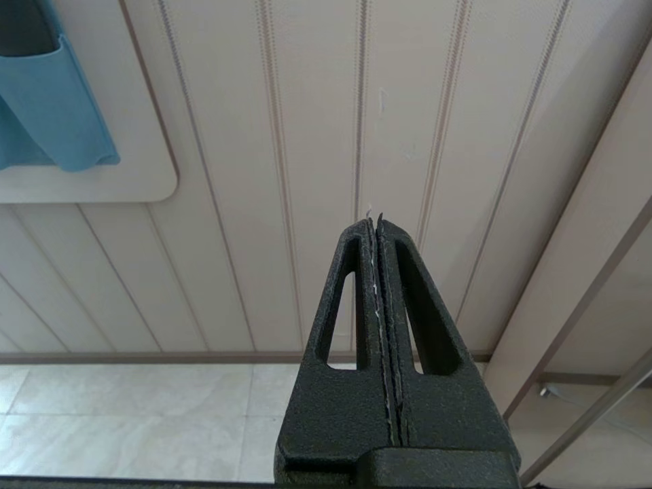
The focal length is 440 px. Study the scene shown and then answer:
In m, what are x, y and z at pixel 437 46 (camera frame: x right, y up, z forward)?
(0.139, 0.247, 0.557)

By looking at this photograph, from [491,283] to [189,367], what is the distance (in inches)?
29.34

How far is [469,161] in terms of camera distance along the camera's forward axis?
68.4 cm

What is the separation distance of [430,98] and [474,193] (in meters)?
0.194

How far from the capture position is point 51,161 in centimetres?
67.9

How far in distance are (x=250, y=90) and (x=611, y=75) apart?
1.561 ft

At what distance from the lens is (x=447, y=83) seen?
1.945 feet

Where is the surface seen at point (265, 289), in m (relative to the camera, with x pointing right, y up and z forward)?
(-0.123, -0.094, 0.925)

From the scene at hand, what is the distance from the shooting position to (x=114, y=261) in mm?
870

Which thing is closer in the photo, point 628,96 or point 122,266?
point 628,96

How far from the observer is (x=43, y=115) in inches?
23.05

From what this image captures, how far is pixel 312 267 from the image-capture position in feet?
2.861

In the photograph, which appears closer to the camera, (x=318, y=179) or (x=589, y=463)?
(x=318, y=179)

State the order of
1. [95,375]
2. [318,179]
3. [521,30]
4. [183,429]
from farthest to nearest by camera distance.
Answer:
[95,375]
[183,429]
[318,179]
[521,30]

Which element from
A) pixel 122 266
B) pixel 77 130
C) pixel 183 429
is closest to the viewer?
pixel 77 130

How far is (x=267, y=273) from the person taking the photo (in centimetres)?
88.8

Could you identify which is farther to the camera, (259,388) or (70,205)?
(259,388)

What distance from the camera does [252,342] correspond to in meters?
1.079

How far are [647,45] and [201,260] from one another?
0.764 meters

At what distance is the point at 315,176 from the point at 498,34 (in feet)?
1.051

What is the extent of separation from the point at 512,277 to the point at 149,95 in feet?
2.351

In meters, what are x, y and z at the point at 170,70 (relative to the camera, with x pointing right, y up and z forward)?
(-0.202, 0.227, 0.590)

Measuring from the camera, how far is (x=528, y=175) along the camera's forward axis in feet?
2.288
